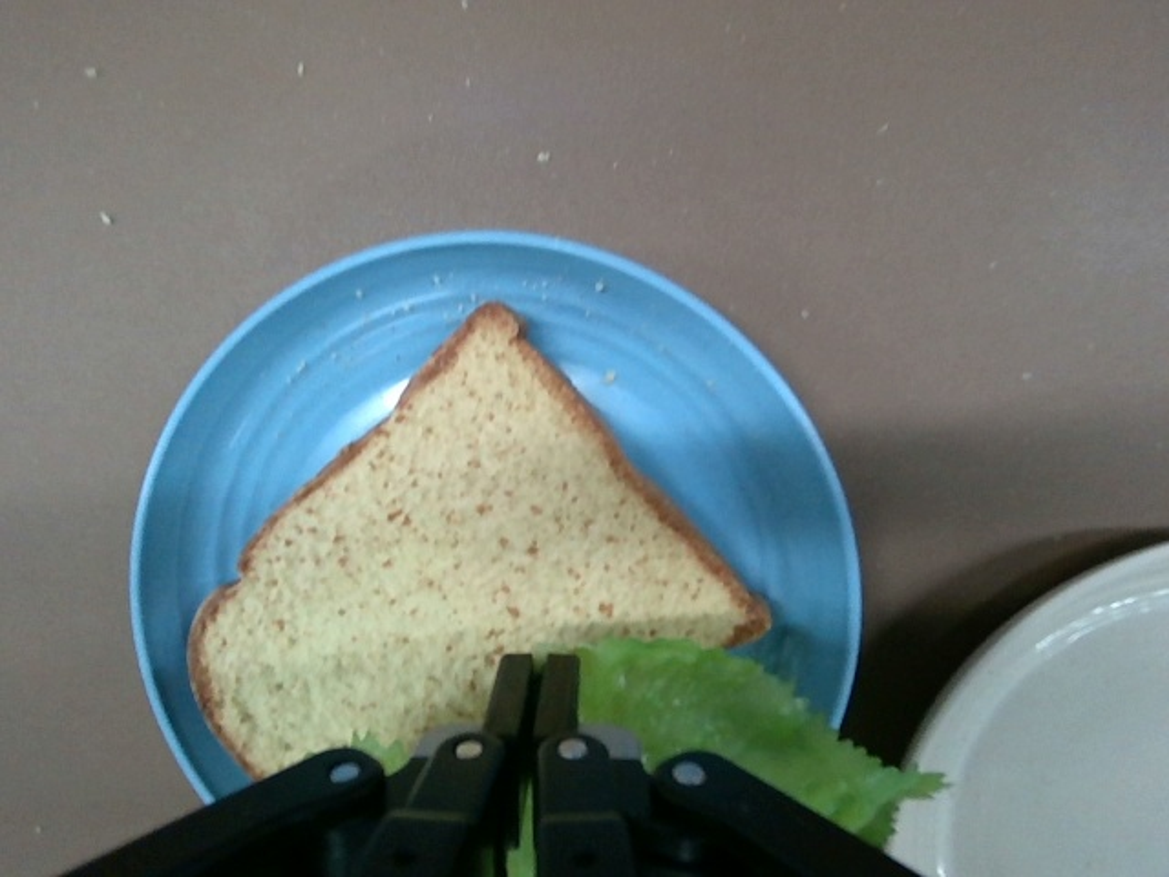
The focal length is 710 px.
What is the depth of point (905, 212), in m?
0.199
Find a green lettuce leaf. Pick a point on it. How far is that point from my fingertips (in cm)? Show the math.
Where the fingertips would meet: pixel (542, 698), depth ≈ 16.4 cm
Green lettuce leaf: pixel (731, 728), depth ≈ 15.2 cm
Ahead = object depth − fingertip depth = 15.2 − 16.4 = -1.2 cm
Right of the fingertips ≈ 4.2 cm
Down from the fingertips ≈ 0.2 cm
Straight-line distance = √(ahead² + right² + down²) = √((-1.2)² + 4.2² + 0.2²) = 4.4 cm
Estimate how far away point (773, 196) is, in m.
0.201
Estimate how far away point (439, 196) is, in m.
0.209
